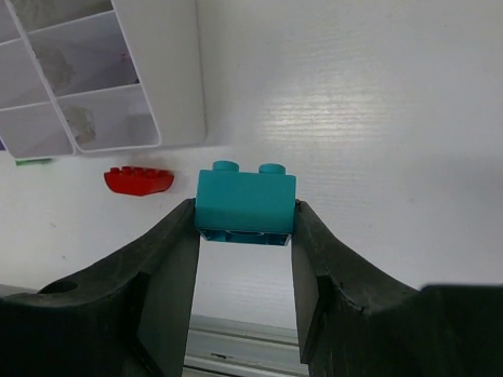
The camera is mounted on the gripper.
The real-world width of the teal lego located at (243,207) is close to 3.1 cm.
